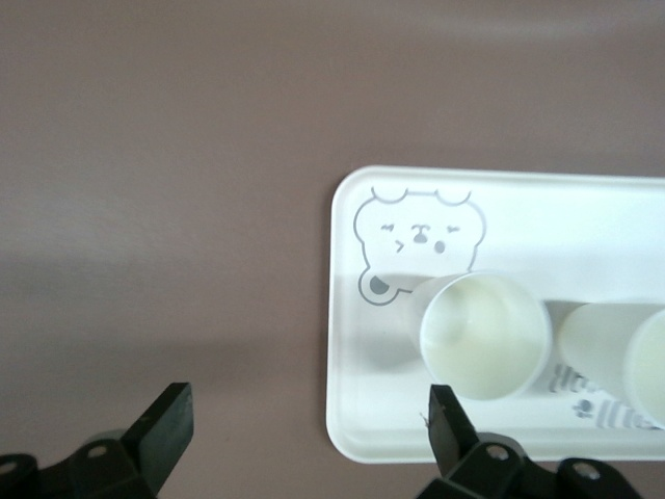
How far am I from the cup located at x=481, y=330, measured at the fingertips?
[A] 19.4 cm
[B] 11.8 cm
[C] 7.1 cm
A
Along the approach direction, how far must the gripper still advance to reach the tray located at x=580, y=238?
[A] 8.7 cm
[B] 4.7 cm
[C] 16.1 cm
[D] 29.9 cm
C
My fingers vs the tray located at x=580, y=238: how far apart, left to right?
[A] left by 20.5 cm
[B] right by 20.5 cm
B
